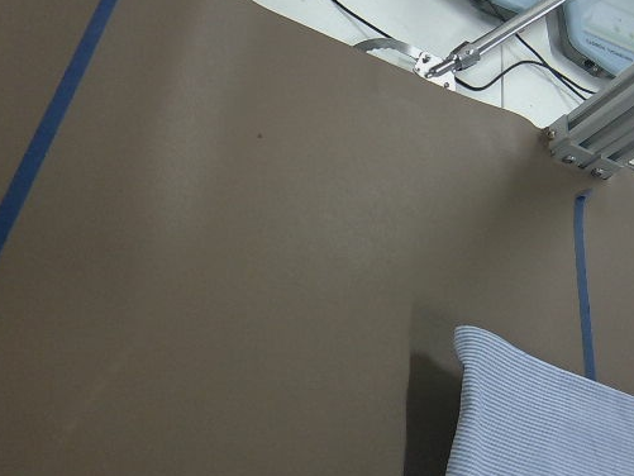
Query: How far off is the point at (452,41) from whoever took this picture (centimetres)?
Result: 69.2 centimetres
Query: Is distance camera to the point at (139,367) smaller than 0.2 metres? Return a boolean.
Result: false
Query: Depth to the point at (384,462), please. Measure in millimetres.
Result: 339 millimetres
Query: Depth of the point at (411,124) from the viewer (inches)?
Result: 18.1 inches
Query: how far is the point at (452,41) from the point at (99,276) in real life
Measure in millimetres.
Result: 530 millimetres
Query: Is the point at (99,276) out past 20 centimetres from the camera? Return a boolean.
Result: true
